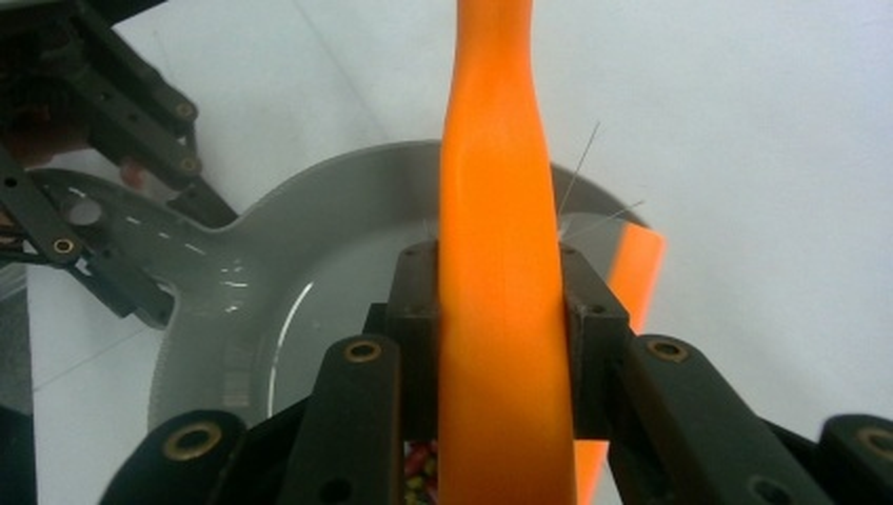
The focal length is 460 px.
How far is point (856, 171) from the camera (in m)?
0.180
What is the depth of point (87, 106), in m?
0.160
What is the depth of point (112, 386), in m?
0.199
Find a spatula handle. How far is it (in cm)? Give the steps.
Pixel: (498, 261)
Edge pixels: (439, 252), (559, 252)
Apparent size = 559 − 439 = 120 px
Actual size ≈ 2.3 cm
Depth = focal length × actual size ÷ apparent size = 460 × 2.3 ÷ 120 = 8.8 cm
